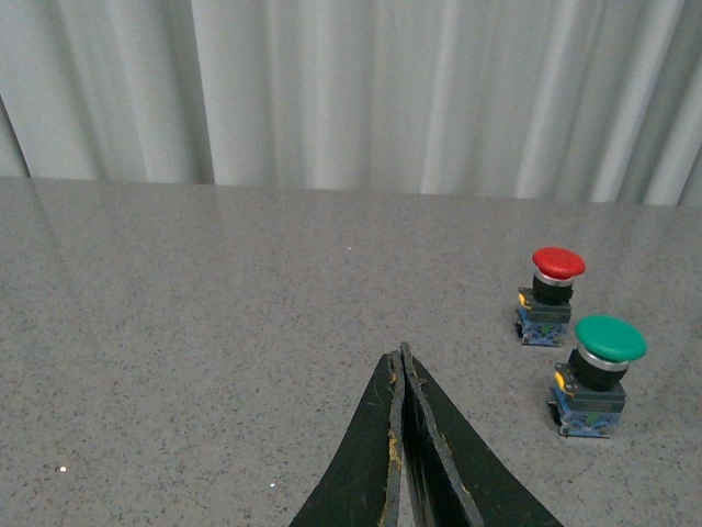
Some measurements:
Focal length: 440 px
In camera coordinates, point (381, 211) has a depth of 61 cm.
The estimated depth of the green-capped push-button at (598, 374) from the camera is 26 cm.
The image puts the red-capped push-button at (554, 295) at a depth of 34 cm.
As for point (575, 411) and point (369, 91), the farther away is point (369, 91).
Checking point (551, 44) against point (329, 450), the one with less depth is point (329, 450).
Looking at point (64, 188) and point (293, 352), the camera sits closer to point (293, 352).
